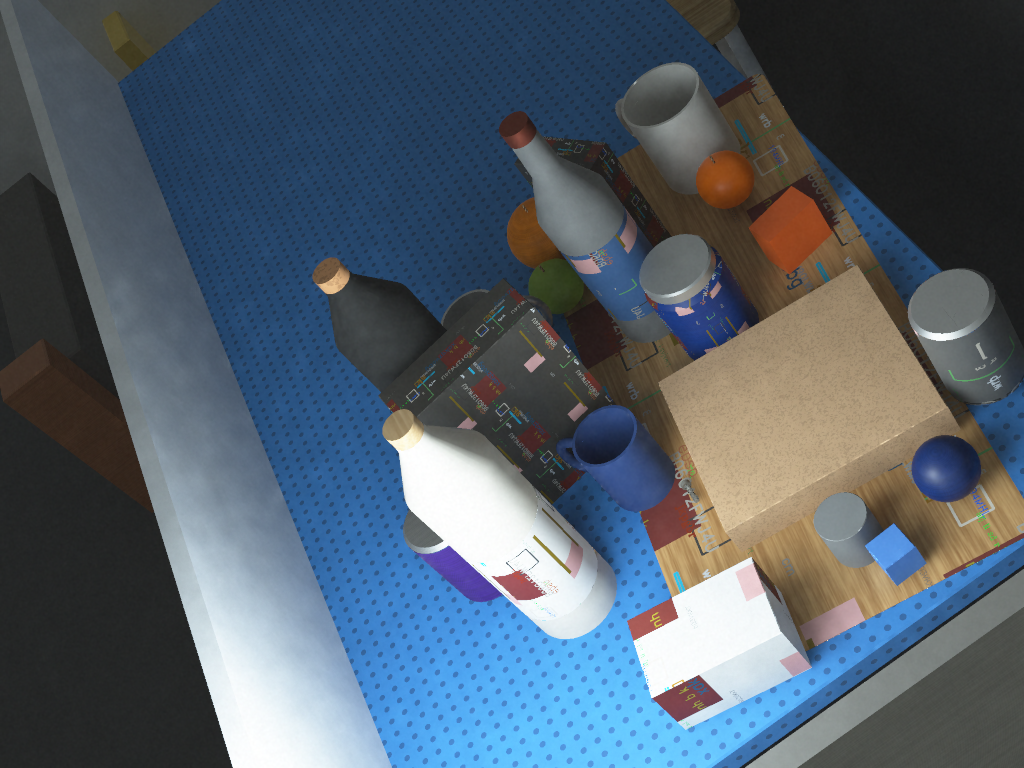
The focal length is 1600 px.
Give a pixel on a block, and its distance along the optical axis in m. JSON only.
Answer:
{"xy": [790, 230], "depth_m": 1.560}

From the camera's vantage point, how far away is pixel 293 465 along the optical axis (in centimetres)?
180.5

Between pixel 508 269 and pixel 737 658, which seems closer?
pixel 737 658

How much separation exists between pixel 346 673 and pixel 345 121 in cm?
85.3

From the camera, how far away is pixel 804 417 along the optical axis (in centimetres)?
143.5

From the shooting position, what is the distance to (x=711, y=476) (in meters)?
1.451

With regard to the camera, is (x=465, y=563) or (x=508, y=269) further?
(x=508, y=269)

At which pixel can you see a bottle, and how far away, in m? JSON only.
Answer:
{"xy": [588, 229], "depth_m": 1.505}

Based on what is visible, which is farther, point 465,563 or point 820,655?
point 465,563

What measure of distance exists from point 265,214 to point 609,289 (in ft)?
2.281

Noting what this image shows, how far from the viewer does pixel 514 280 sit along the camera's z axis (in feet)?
5.875

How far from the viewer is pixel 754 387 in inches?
58.36

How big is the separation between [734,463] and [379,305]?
13.96 inches

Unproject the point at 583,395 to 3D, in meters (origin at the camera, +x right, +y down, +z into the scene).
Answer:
(0.068, 0.011, 1.525)

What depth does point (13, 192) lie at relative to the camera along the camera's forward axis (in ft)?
12.085

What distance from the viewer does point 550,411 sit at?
1.514 m

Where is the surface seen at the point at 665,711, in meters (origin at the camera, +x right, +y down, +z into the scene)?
(0.133, 0.284, 1.386)

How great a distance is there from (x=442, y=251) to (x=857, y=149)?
1.305 metres

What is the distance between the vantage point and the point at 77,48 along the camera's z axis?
7.928 ft
